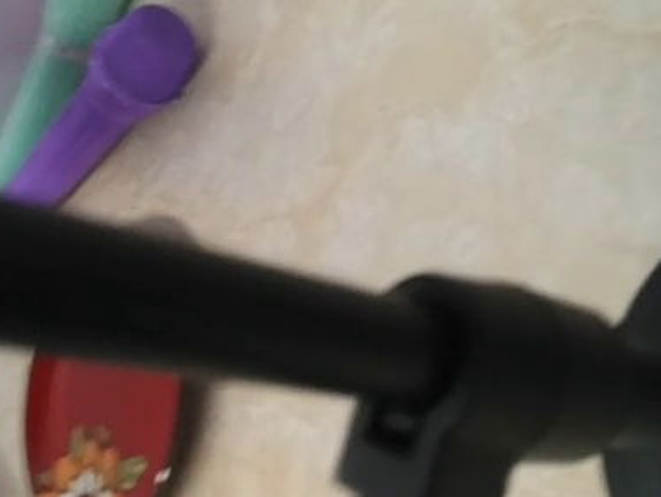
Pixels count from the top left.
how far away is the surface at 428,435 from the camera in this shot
~97 millimetres
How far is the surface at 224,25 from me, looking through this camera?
~429 millimetres
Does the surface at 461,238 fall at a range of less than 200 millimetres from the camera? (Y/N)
N
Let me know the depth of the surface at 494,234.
~281 millimetres
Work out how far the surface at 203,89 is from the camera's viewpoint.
~430 millimetres
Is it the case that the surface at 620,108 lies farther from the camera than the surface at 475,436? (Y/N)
Y
